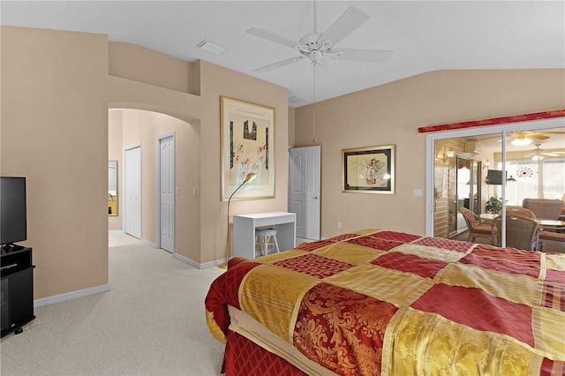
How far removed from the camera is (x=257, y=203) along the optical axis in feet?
16.0

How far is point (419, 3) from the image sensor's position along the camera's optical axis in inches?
103

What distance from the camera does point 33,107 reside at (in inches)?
112

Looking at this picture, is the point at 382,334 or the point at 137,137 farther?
the point at 137,137

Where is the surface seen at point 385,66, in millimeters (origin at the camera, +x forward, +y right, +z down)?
(4211, 1493, -1762)

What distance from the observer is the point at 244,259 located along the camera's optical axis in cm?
207

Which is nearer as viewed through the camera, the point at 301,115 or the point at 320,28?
the point at 320,28

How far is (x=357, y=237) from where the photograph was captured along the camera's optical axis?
8.57ft

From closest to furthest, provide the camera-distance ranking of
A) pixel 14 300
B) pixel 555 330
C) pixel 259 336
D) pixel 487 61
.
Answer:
pixel 555 330
pixel 259 336
pixel 14 300
pixel 487 61

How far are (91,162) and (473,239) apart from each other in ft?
16.9

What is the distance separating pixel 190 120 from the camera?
418 cm

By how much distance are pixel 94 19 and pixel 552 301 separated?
4.09 m

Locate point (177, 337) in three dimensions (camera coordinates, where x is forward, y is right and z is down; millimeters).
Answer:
(2314, -842, 1194)

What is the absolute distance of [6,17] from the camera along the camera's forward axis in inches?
103

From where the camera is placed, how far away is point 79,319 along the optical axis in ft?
8.59

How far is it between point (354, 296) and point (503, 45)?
3.50 meters

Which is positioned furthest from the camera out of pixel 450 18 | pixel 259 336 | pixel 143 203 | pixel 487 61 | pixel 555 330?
pixel 143 203

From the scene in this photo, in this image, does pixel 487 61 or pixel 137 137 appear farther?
pixel 137 137

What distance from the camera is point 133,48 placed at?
362cm

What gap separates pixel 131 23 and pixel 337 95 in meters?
3.76

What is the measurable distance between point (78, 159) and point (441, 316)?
3.53 metres

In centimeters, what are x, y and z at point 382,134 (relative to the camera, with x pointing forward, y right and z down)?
(509, 176, -94)

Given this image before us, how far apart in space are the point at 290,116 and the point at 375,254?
5132 mm
